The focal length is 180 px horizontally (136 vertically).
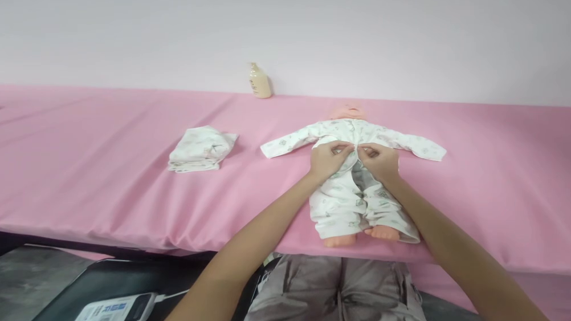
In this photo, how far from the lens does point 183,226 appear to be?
367 mm

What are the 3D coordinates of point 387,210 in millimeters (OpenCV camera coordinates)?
(165, 109, 263)

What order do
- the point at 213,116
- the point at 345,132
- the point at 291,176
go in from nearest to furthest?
the point at 345,132 < the point at 291,176 < the point at 213,116

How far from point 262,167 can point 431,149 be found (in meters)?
0.448

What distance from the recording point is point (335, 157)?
32.6 centimetres

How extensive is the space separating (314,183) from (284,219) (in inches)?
3.51

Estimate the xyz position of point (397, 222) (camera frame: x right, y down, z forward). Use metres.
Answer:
(0.175, 0.131, 0.251)

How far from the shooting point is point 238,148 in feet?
1.780

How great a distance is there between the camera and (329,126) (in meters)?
0.441

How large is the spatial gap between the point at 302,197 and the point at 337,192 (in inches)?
2.43

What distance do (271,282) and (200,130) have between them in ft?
1.764

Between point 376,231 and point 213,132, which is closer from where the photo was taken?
point 376,231

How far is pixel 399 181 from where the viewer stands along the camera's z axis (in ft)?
0.923

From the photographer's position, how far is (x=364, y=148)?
33.9 cm

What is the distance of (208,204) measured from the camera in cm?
39.7

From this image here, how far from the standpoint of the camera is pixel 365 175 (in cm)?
34.2

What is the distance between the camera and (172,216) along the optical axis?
15.30 inches

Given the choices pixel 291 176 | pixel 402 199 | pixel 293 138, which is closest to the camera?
pixel 402 199

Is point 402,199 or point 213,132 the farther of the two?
point 213,132

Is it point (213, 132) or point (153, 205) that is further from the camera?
point (213, 132)

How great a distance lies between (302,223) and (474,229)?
0.314 meters

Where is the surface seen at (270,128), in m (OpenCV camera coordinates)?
(-0.049, -0.148, 0.638)

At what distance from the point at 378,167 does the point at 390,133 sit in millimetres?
179
